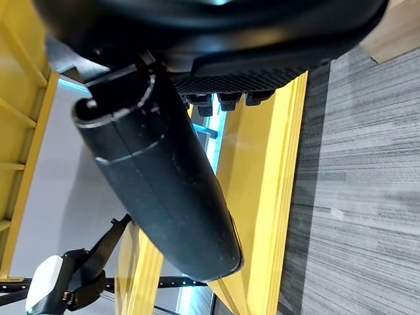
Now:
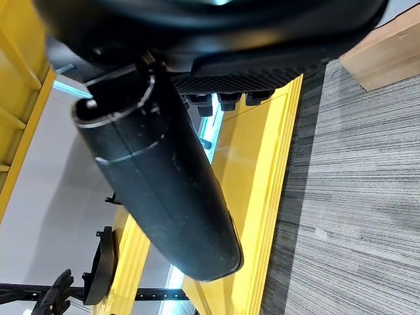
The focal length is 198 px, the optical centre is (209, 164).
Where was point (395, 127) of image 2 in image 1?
[410, 98]
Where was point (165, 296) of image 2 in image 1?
[183, 283]
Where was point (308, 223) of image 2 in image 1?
[322, 204]
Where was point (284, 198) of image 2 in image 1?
[297, 181]
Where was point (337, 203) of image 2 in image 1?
[352, 181]
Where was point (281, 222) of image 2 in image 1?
[296, 205]
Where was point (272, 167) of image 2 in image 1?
[283, 149]
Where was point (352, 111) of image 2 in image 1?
[363, 85]
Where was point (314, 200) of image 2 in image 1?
[327, 180]
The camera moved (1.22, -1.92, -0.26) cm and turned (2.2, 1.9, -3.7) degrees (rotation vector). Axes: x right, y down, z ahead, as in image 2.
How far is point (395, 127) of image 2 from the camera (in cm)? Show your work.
In image 1: (410, 98)
Lens distortion: small
Corrected for the turn = (410, 98) rotated by (-2.2, -1.9, 3.7) degrees = (399, 121)
Parallax in y = 121 - 127 = -6 px, too small to triangulate
Depth ~ 58.7 cm
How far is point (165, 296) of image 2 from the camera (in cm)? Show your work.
In image 1: (183, 283)
Lens distortion: small
Corrected for the turn = (183, 283) rotated by (-2.2, -1.9, 3.7) degrees = (167, 292)
Parallax in y = 292 - 296 = -4 px, too small to triangulate
Depth ~ 100.0 cm
